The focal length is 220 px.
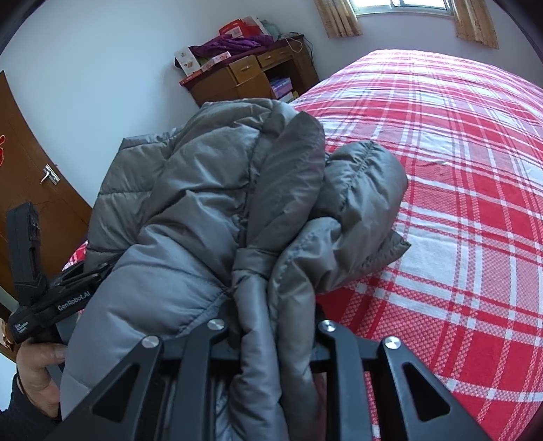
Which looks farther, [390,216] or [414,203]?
[414,203]

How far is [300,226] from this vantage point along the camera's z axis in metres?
0.10

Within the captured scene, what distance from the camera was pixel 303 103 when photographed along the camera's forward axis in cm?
40.7

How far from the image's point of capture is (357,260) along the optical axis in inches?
3.84

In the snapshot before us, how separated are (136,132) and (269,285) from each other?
169.2 centimetres

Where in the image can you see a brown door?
(25,187)

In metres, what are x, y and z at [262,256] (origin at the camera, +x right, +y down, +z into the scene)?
(-0.004, 0.017, 0.100)

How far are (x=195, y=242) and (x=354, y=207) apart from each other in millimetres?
88

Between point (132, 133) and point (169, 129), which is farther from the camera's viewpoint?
point (169, 129)

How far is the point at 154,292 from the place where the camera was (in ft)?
0.31

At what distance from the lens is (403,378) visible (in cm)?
4.4

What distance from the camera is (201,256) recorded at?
11.6 cm

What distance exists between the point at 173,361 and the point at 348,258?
0.09 metres

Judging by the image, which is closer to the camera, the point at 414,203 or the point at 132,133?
the point at 414,203

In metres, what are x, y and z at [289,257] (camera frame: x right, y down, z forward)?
(0.008, 0.016, 0.092)

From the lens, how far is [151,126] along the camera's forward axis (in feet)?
4.42

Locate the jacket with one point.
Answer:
[204, 201]

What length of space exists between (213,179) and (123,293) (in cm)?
8.9

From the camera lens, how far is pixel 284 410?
6.1 cm
